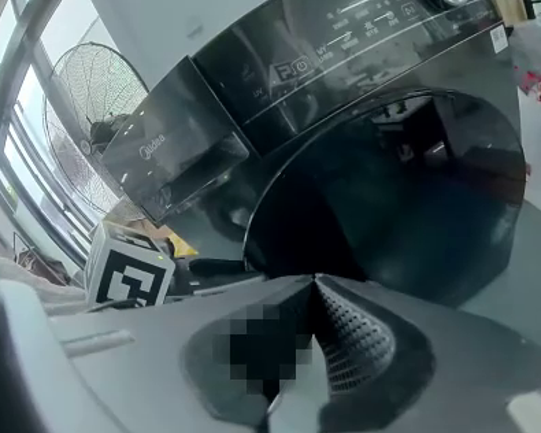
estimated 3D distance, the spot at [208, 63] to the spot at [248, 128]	7.8 cm.
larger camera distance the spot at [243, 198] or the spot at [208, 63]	The spot at [243, 198].
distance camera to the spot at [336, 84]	17.4 cm.
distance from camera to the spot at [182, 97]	19.4 cm.
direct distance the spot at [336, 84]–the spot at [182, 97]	16.1 cm.
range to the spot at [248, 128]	21.0 cm.
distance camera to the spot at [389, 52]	14.6 cm.
